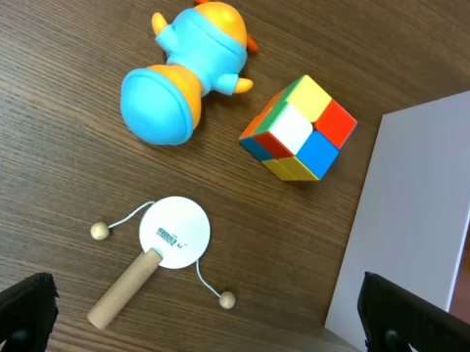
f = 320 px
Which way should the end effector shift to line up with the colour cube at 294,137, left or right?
Hmm, right.
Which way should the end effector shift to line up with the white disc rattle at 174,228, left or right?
Hmm, left.
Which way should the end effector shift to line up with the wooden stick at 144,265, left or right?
Hmm, left.
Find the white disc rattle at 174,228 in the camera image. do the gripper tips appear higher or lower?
The gripper tips are lower in the camera image.
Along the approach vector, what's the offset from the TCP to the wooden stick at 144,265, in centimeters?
9 cm or so.
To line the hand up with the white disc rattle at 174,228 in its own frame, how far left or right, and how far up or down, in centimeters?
Go 2 cm left and 6 cm down.
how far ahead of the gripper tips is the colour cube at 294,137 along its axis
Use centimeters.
Approximately 12 cm.
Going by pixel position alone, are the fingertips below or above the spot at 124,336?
In the shot, the fingertips are above the spot at 124,336.
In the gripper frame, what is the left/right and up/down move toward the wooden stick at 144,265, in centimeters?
Shift 4 cm left and 7 cm down.
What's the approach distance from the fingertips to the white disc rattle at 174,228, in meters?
Approximately 0.11 m.
